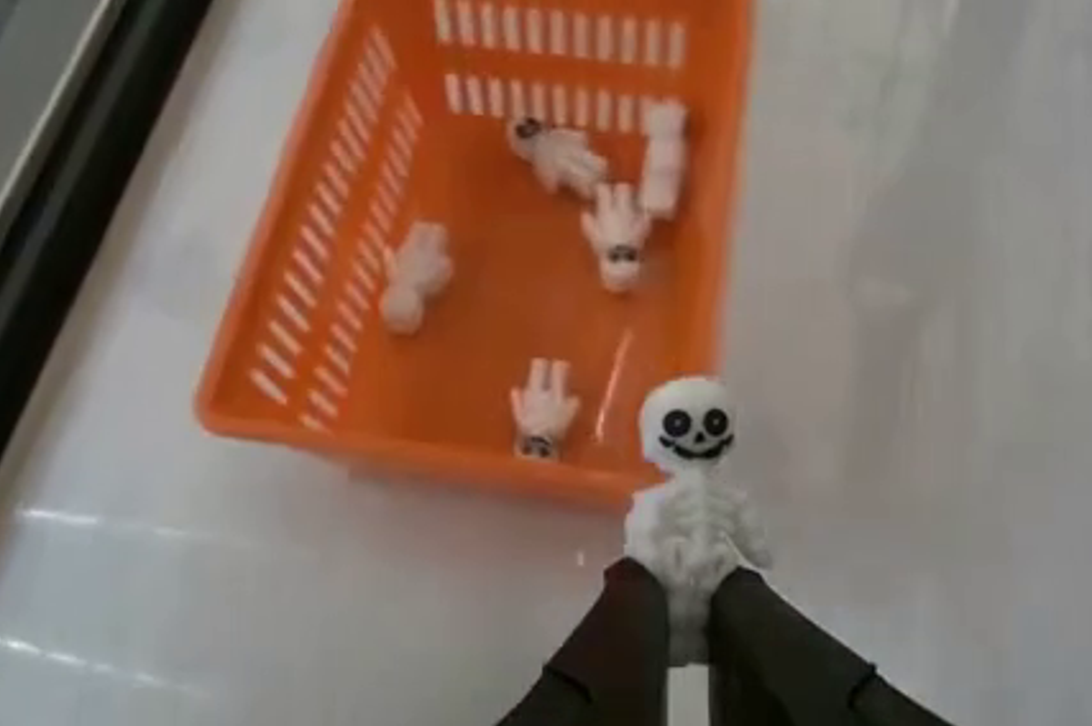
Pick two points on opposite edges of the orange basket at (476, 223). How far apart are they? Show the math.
True span ≈ 11.2 cm
Edges: (276, 178), (724, 259)
Span in the image = √((724 - 276)² + (259 - 178)²) = 455 px
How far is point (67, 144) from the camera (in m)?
0.267
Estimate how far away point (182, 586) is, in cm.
22.7
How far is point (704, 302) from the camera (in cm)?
19.3
